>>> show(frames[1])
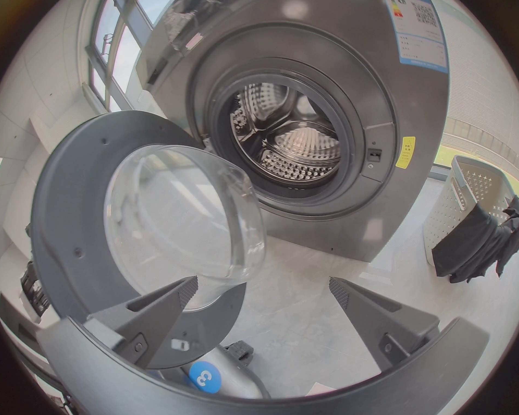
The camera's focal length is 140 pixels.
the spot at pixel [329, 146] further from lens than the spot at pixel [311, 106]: yes
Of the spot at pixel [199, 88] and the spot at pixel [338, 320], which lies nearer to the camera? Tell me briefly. The spot at pixel [199, 88], by the look of it.
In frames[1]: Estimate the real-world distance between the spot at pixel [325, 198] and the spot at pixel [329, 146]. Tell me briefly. Close to 28.6 centimetres.
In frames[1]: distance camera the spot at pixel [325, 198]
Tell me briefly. Maybe 31.5 centimetres.
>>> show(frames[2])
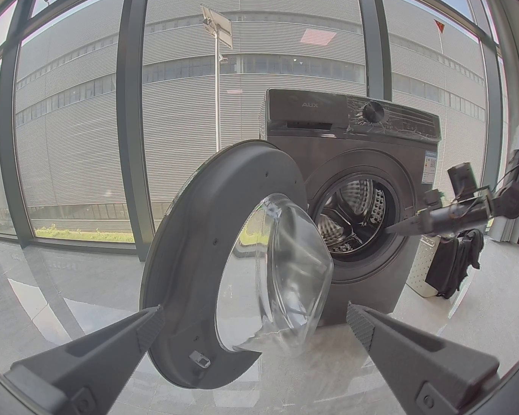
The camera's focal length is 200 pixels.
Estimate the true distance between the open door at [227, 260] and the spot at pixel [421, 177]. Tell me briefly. Close to 67.1 centimetres.
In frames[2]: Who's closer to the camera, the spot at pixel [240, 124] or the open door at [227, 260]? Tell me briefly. Going with the open door at [227, 260].
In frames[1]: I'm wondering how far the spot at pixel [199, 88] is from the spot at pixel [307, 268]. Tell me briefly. Roughly 66.7 centimetres.
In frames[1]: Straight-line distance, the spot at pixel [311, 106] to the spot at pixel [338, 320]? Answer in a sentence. That's roughly 74.6 centimetres.
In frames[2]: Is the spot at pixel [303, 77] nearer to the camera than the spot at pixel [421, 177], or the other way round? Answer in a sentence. The spot at pixel [421, 177] is closest.
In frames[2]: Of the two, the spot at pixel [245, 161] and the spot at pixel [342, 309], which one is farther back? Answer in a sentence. The spot at pixel [342, 309] is further away.
